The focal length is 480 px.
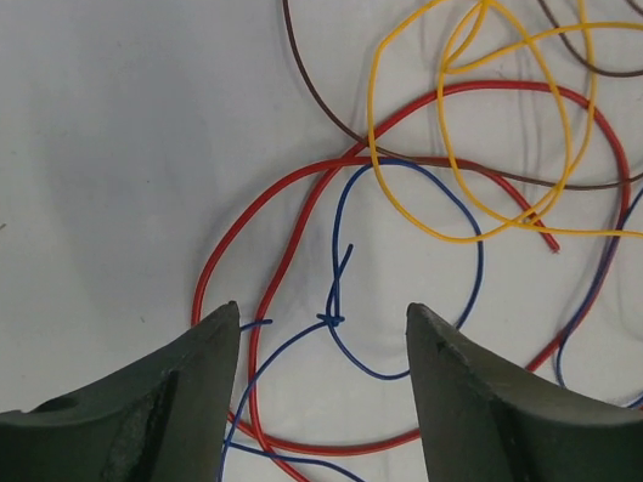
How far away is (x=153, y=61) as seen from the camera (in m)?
0.159

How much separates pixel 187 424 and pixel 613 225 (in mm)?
203

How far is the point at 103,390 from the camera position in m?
0.082

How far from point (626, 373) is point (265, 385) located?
18.2 centimetres

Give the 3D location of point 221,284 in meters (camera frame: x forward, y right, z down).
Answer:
(0.180, -0.038, 0.017)

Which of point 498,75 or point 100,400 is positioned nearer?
point 100,400

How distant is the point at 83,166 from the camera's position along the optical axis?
6.35 inches

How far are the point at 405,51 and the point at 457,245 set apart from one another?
3.13 inches

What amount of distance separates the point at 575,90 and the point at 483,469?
171mm

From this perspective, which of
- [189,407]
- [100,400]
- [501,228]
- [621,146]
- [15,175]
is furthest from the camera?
[621,146]

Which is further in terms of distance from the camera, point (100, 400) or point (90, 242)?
point (90, 242)

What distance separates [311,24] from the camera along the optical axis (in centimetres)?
16.7

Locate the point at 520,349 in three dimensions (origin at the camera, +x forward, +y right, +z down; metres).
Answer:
(0.217, 0.092, 0.050)

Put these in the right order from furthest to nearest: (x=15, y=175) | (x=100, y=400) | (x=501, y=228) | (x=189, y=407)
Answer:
(x=501, y=228), (x=15, y=175), (x=189, y=407), (x=100, y=400)

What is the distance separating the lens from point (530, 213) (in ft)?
0.640

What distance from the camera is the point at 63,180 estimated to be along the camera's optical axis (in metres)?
0.161

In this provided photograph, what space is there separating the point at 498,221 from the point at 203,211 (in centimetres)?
12.1

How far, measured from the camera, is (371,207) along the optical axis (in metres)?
0.186

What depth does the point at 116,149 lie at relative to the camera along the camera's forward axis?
162mm

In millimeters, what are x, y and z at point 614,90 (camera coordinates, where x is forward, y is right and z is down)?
(198, 123, -63)

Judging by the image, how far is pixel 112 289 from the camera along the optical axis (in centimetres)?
17.2

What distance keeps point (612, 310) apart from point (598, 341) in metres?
0.017

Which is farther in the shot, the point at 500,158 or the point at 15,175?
the point at 500,158
